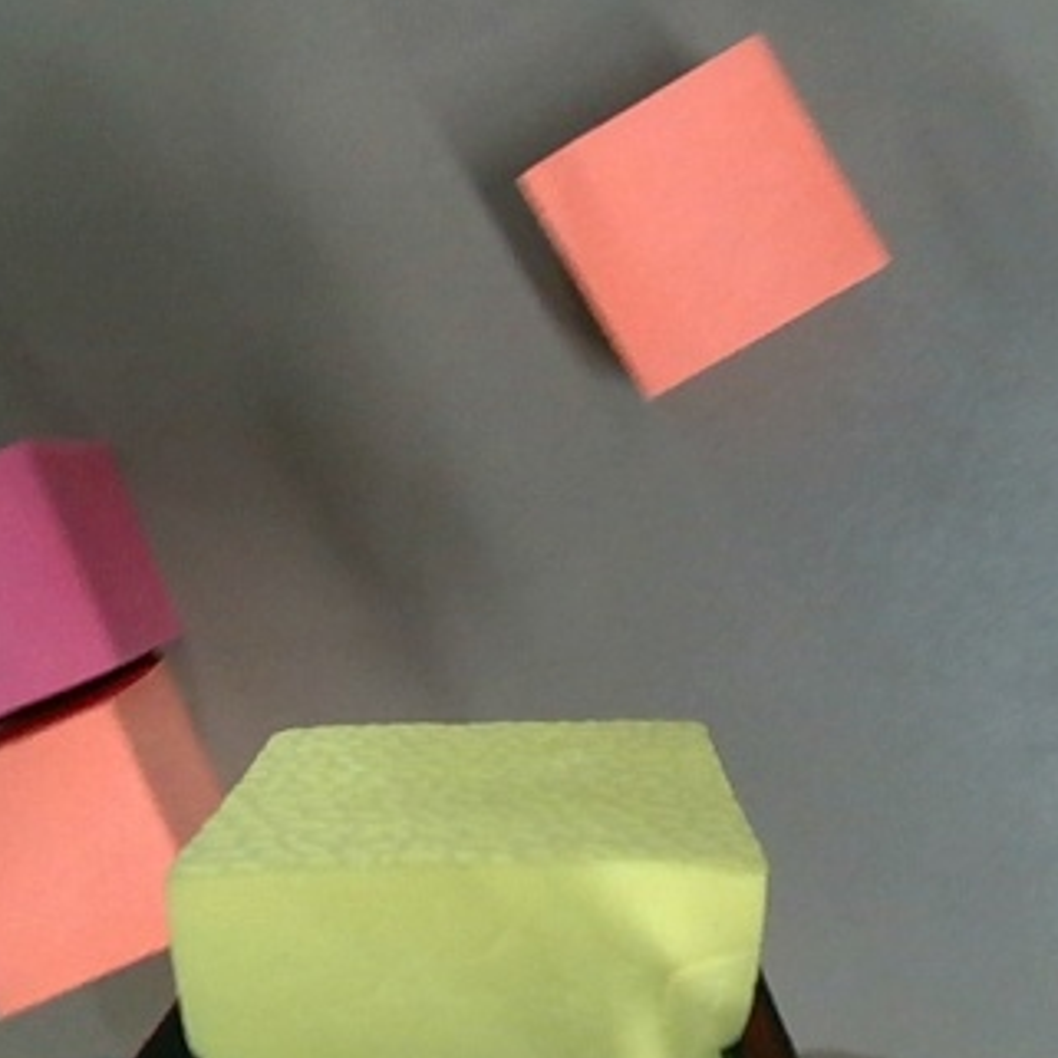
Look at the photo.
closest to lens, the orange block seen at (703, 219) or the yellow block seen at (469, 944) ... yellow block
